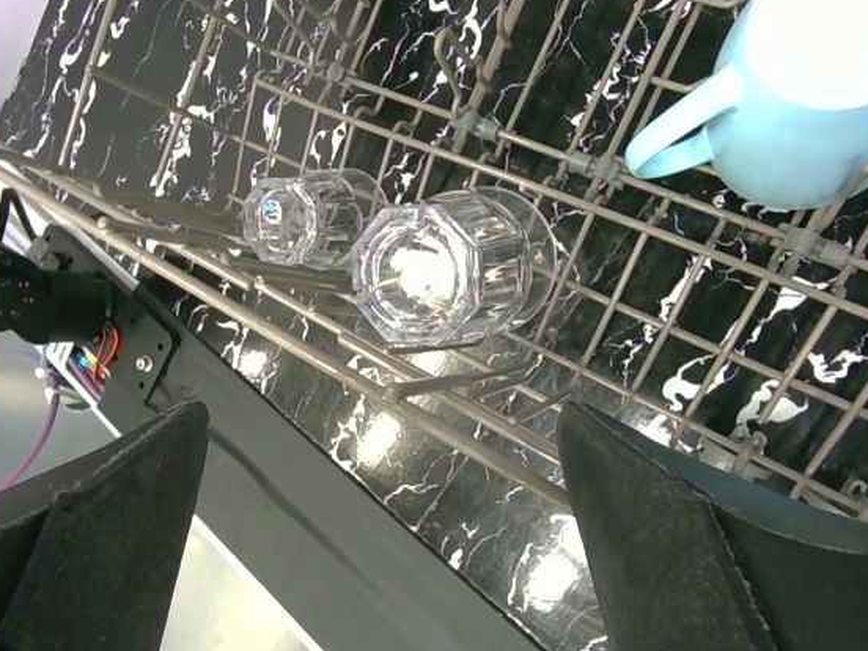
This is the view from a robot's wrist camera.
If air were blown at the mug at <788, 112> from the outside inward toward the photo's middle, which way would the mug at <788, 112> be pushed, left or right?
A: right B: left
B
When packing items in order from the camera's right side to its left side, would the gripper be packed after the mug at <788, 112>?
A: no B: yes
B
